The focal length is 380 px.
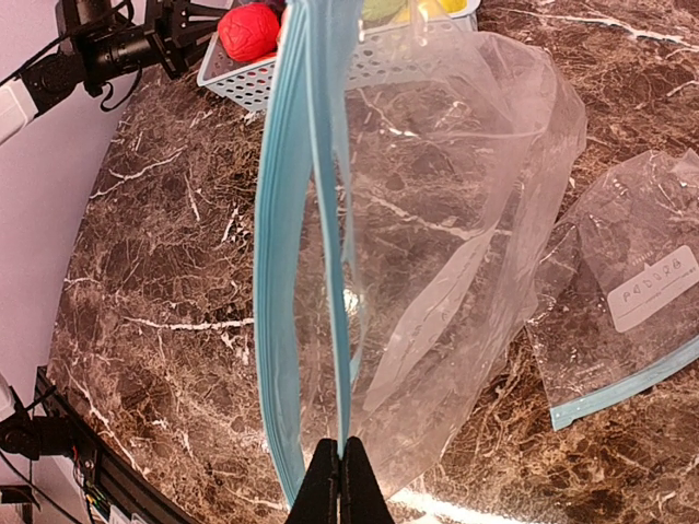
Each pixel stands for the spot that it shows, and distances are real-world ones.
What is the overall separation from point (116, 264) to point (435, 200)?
0.446m

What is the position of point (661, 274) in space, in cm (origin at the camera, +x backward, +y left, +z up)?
(-19.8, -21.6, -0.8)

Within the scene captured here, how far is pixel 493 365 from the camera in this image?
23.9 cm

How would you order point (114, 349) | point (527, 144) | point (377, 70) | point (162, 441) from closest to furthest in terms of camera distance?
1. point (527, 144)
2. point (377, 70)
3. point (162, 441)
4. point (114, 349)

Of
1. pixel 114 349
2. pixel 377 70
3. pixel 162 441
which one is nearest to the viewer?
pixel 377 70

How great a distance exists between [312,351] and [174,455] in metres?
0.211

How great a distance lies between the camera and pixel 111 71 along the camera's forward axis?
0.346 metres

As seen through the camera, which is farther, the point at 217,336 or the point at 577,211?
the point at 217,336

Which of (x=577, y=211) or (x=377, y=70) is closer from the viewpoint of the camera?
(x=577, y=211)

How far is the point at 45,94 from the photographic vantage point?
284mm

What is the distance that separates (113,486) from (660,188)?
66.9 cm

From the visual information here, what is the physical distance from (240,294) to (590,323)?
30.0cm

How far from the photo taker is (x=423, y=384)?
0.246 m

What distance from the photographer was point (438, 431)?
238 mm

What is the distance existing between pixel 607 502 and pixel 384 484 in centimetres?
16.3

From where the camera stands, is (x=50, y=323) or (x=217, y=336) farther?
(x=50, y=323)

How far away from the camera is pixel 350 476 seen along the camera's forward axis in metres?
0.072

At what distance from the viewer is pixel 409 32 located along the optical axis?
0.283m

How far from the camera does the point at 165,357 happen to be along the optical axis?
1.233 feet

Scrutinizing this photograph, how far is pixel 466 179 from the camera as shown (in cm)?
27.7

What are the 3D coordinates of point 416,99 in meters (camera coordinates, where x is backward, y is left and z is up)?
(-0.304, -0.059, 0.142)

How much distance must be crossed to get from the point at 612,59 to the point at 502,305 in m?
0.251

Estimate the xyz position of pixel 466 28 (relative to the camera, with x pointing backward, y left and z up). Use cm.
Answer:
(-27.9, -10.5, 20.6)
